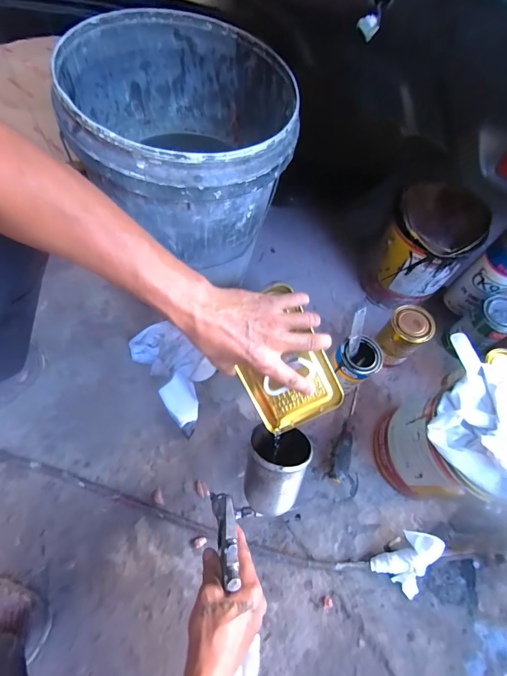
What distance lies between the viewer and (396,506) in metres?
0.601

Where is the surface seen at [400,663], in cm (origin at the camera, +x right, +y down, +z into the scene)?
(21.4, 47.3, 50.9)

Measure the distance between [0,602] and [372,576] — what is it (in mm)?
546

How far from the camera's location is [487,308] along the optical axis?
0.622 meters

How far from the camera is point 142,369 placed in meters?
0.667

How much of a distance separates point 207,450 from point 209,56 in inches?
24.74

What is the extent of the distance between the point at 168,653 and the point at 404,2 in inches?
33.54

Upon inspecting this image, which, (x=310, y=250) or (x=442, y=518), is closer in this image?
(x=442, y=518)

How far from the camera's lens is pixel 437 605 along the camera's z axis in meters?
0.543

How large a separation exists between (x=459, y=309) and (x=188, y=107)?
0.654 metres

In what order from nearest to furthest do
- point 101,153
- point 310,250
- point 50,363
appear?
1. point 101,153
2. point 50,363
3. point 310,250

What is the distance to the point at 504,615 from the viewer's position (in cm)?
54.8

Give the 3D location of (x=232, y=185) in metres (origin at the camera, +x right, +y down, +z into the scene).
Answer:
(-0.025, -0.181, 0.417)

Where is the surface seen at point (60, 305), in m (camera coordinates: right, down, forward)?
(-0.384, -0.066, 0.699)

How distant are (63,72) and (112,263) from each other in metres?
0.315

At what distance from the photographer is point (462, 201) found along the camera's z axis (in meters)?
0.620

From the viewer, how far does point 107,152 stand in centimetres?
38.5

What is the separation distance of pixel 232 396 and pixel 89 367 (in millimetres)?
278

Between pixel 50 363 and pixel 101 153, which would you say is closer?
pixel 101 153

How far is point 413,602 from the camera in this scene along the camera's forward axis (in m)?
0.541

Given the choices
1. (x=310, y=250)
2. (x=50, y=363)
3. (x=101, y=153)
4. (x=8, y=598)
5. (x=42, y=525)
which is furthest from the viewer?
(x=310, y=250)

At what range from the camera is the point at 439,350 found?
0.727 meters

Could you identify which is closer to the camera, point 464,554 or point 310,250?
point 464,554
